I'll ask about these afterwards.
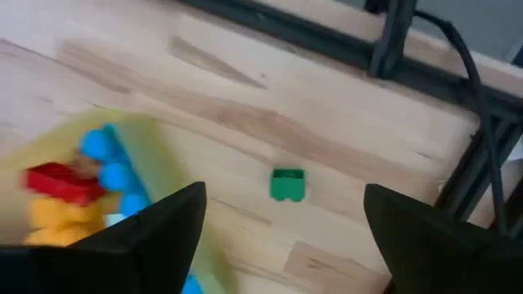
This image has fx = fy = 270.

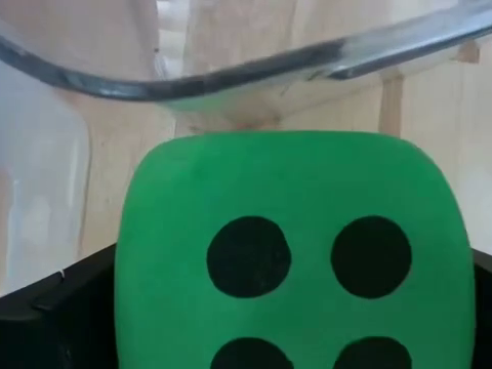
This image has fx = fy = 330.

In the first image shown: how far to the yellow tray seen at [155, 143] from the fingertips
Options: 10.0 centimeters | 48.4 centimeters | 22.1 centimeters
22.1 centimeters
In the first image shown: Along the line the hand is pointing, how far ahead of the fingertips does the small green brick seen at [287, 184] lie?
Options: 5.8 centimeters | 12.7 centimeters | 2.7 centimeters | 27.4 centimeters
12.7 centimeters
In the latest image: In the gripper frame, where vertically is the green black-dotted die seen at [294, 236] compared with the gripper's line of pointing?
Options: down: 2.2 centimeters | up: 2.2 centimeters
up: 2.2 centimeters
